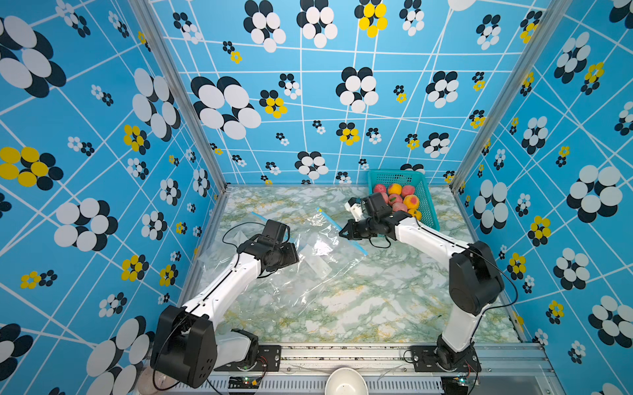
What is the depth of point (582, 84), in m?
0.648
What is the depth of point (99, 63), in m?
0.588
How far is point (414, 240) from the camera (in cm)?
60.7
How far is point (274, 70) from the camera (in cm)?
84.5
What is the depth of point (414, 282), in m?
0.912
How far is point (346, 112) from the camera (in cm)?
97.7
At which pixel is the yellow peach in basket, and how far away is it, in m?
(395, 188), 1.143 m
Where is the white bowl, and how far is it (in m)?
(344, 381), 0.691 m
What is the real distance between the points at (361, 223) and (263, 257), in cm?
34.9
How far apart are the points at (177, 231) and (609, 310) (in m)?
1.296
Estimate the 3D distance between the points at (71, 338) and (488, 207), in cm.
137.4
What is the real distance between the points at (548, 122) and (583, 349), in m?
0.655
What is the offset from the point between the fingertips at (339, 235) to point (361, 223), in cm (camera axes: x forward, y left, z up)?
-9.6, -6.6, 5.1
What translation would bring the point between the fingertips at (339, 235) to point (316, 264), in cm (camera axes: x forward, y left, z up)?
1.1, 8.4, -10.9
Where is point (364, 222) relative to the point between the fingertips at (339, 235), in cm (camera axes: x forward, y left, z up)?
-10.7, -7.7, 5.3
